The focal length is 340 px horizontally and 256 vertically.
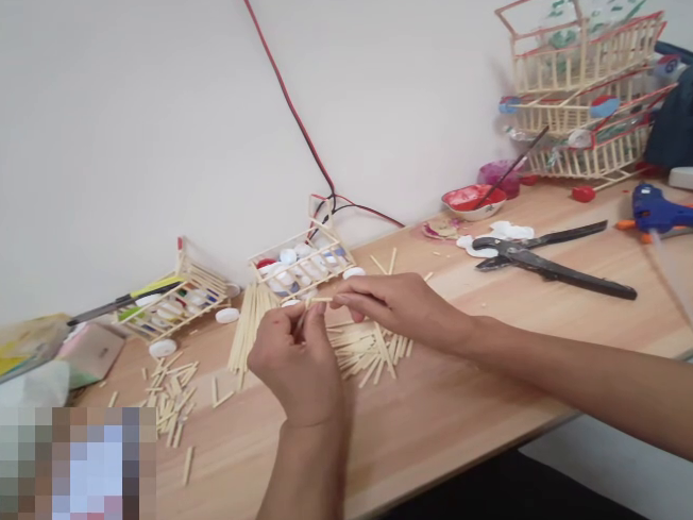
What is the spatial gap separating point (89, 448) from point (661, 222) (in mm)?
697

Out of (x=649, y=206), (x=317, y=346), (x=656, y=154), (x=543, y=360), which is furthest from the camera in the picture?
(x=656, y=154)

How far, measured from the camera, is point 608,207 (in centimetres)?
46.1

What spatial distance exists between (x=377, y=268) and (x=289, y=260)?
13.2cm

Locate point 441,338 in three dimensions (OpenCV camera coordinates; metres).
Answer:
(0.080, 0.086, 0.287)

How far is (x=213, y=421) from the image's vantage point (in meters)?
0.385

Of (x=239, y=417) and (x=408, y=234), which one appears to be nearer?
(x=239, y=417)

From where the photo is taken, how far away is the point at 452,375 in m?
0.333

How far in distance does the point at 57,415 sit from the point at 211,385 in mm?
148

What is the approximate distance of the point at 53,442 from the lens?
39.8 centimetres

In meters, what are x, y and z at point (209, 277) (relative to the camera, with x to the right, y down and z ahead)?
(-0.193, 0.030, 0.495)

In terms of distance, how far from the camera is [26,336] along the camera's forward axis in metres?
0.479

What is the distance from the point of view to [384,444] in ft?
1.019

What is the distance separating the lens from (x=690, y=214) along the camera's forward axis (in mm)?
349

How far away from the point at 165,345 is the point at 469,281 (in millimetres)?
427

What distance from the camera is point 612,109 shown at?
35.2cm

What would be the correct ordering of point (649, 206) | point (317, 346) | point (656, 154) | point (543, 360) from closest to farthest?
point (543, 360)
point (317, 346)
point (649, 206)
point (656, 154)

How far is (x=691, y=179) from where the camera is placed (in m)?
0.408

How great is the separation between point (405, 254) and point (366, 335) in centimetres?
17.5

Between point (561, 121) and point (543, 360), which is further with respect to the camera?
point (561, 121)

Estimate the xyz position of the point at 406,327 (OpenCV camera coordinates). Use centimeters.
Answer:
(5.2, 7.6, 29.5)

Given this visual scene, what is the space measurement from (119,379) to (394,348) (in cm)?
38.9
